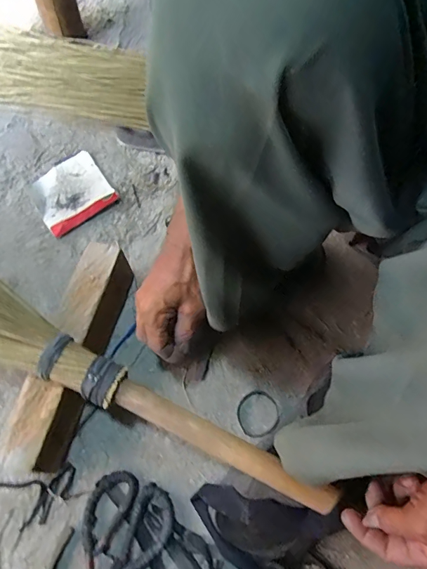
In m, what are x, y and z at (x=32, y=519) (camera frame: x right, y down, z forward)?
(-0.236, 0.307, 0.511)

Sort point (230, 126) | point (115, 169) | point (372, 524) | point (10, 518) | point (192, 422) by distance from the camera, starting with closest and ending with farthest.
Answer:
point (230, 126), point (372, 524), point (192, 422), point (10, 518), point (115, 169)

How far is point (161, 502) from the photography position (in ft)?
1.63

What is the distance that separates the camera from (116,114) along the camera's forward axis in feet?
2.50

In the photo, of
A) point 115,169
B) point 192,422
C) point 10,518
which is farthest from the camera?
point 115,169

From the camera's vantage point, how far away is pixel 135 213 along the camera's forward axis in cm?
69.2

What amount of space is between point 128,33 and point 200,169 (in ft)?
2.73

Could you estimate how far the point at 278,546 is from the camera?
475 mm

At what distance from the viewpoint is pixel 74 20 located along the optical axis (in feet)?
2.60

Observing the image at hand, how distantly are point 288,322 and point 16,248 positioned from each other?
0.47 metres

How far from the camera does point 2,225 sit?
68.6 cm

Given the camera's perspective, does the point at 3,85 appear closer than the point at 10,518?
No

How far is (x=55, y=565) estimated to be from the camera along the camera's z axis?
0.49 metres

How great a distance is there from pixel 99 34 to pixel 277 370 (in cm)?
80.0

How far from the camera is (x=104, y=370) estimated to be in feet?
1.48

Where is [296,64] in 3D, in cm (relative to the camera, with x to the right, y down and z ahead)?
(3.0, -7.9, 14.1)

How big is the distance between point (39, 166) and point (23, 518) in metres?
0.57

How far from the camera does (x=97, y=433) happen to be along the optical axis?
0.55 m

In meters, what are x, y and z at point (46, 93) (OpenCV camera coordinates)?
(-0.331, -0.378, 0.773)

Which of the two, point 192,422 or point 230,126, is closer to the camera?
point 230,126

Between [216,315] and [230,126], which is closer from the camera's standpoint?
[230,126]

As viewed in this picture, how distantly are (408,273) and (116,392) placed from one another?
355mm

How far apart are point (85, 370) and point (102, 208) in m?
0.34
